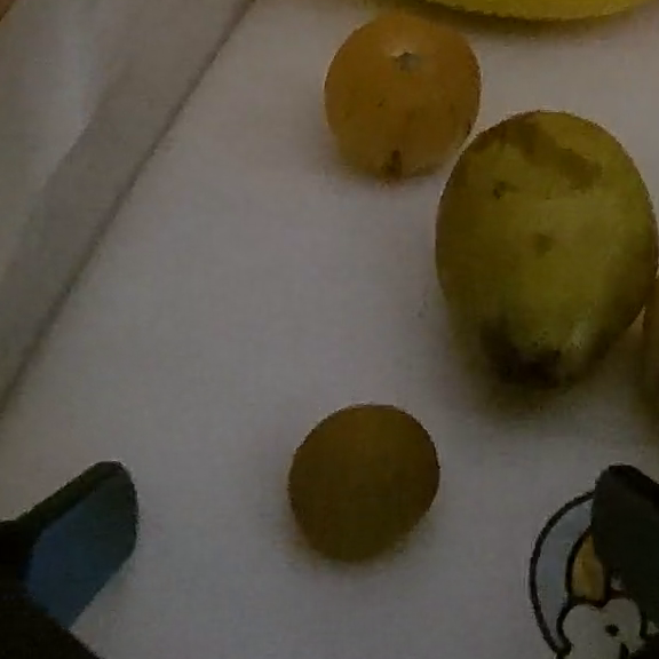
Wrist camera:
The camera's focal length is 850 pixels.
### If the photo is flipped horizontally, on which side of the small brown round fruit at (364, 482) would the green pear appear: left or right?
Left

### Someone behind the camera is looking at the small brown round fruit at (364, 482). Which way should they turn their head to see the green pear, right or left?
Right

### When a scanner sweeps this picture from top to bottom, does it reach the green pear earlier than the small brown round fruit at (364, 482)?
Yes

